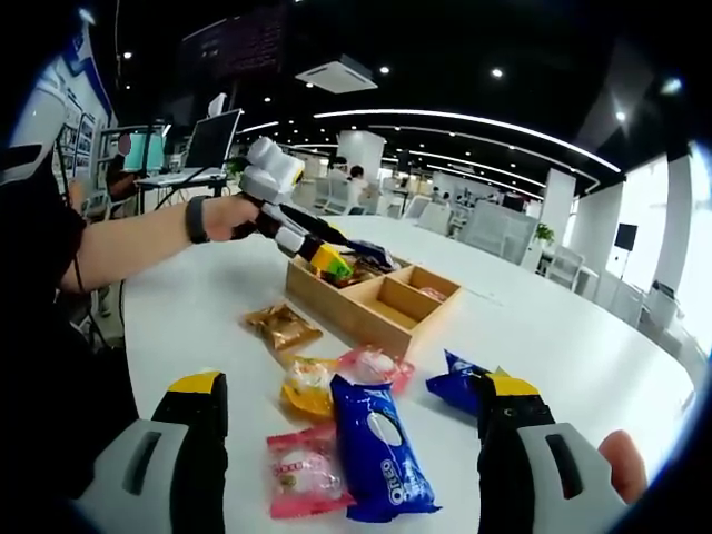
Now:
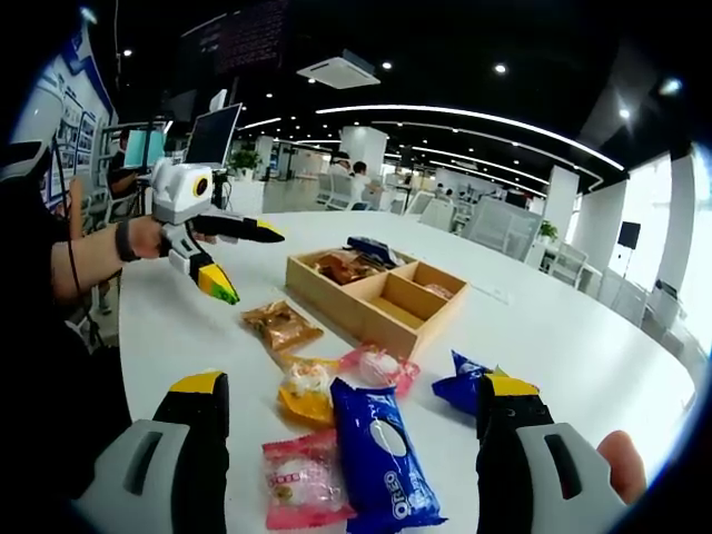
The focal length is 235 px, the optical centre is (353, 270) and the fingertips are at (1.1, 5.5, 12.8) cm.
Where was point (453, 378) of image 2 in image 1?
[445, 376]
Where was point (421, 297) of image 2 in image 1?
[416, 300]
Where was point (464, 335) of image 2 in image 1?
[458, 336]
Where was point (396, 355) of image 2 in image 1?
[392, 354]
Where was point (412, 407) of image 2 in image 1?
[408, 404]
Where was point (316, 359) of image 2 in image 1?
[316, 358]
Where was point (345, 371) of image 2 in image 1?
[343, 368]
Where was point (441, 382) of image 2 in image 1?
[434, 379]
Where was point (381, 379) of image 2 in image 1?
[377, 377]
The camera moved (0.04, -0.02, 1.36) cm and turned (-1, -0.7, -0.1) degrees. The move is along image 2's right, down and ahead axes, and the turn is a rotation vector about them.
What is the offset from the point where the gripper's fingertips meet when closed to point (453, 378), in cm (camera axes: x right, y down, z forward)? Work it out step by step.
Same point in image 1: (445, 376)
Lens distortion: too large to triangulate
Estimated depth ≈ 17.5 cm
Right of the camera ≈ 8.6 cm
Down from the camera ≈ 9.4 cm
From the fingertips = (right, down, depth) - fingertips = (8.6, 9.4, 17.5) - (1.1, 5.5, 12.8) = (7.5, 3.9, 4.7) cm
Would the fingertips close on that exact spot? no
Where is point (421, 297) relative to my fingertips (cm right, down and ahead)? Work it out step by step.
Same point in image 1: (416, 300)
Lens distortion: small
Without the rotation = (416, 300) rotated by (1, 0.7, 0.1) degrees = (419, 296)
Shift in x = 419 - 421 = -2 px, too small to triangulate
Estimated depth ≈ 30.2 cm
Right of the camera ≈ 8.9 cm
Down from the camera ≈ 3.6 cm
From the fingertips = (right, down, depth) - fingertips = (8.9, 3.6, 30.2) - (1.1, 5.5, 12.8) = (7.8, -1.9, 17.4) cm
Would the fingertips close on that exact spot? no
